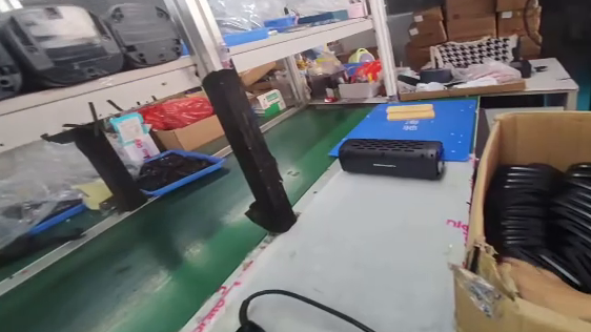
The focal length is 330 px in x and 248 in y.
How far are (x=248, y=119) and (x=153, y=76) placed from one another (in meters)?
0.163

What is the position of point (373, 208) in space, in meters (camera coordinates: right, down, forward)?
(0.154, 0.103, 0.680)

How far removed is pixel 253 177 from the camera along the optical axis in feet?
1.977

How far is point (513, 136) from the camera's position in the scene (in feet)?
2.216

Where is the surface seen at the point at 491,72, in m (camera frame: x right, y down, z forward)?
(0.780, -0.492, 1.213)

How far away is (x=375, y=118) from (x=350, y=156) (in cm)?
43.5

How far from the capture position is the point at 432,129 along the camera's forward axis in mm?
975

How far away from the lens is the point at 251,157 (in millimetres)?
568

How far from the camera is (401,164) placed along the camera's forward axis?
2.398 ft

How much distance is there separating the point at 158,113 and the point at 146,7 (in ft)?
3.220

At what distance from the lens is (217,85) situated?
48.3 cm

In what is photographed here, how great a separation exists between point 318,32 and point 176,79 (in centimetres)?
48.7

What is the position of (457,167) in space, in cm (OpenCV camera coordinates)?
(37.2, 0.2, 75.9)

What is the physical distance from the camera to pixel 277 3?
86.6 centimetres

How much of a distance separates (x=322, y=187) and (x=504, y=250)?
391 mm

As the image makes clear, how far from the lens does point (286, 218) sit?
66.6cm

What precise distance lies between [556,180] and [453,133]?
1.088 ft

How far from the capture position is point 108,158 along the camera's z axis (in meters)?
0.837
